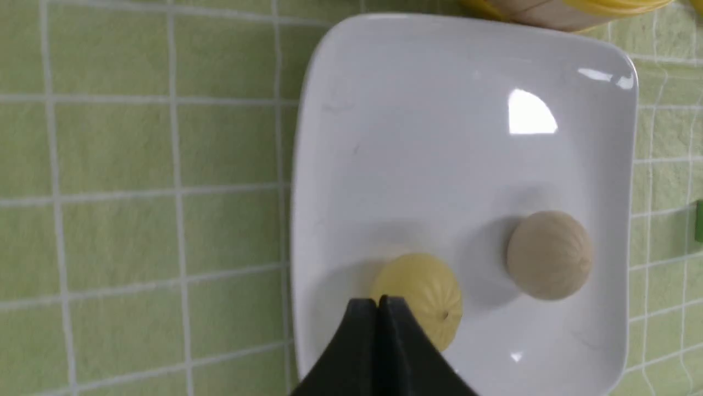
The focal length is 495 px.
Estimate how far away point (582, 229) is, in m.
0.292
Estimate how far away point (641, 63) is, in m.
0.362
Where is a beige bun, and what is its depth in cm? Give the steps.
Location: (549, 255)
Edge pixels: (549, 211), (549, 300)
Apparent size = 300 - 211 = 89 px
Actual size: about 5.3 cm
Depth = focal length * actual size / apparent size = 495 * 5.3 / 89 = 29.5 cm
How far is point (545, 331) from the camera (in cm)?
33.3
